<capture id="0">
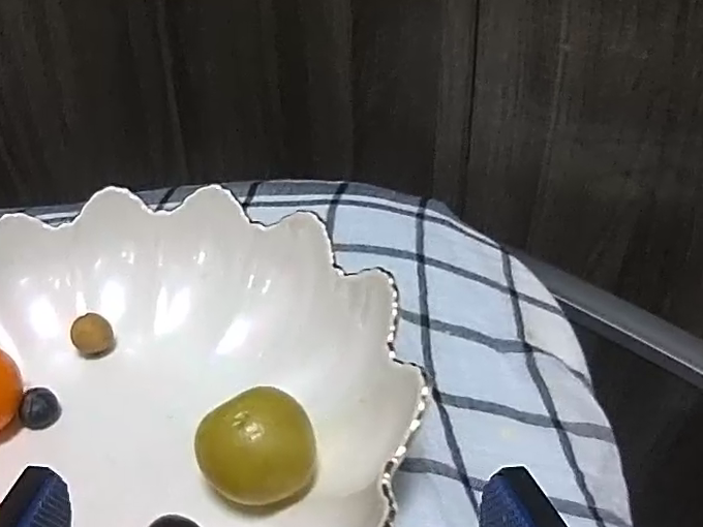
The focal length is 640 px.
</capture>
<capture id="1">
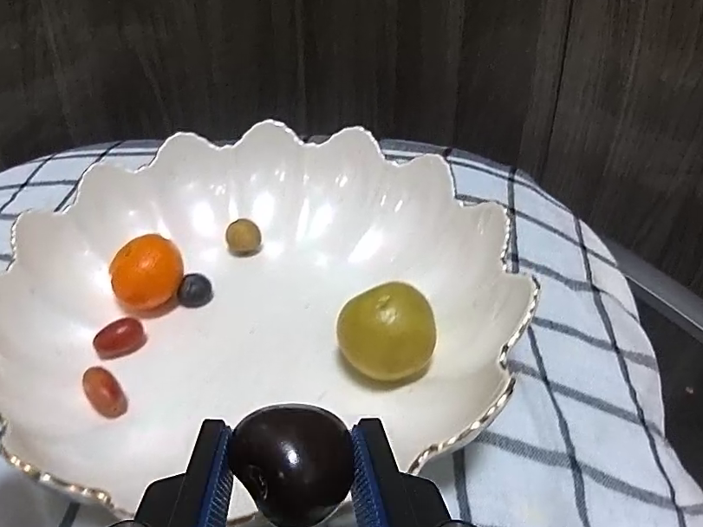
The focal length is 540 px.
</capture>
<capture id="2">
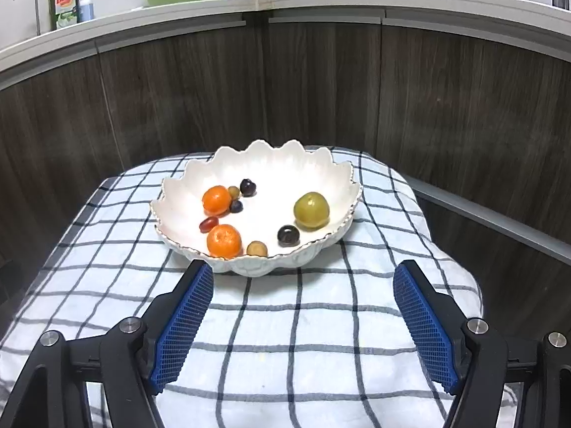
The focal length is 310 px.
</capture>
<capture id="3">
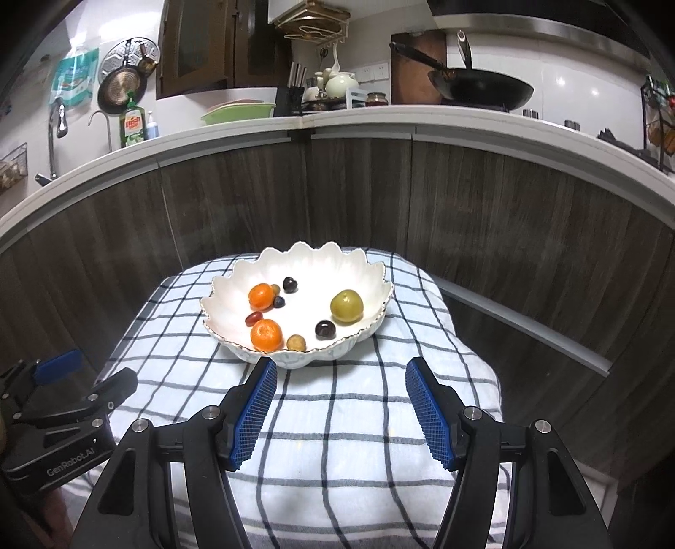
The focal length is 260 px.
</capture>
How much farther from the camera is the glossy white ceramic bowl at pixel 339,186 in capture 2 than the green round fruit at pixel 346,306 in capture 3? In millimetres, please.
76
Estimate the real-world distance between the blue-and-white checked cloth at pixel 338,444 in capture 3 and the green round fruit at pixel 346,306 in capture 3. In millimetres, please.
187
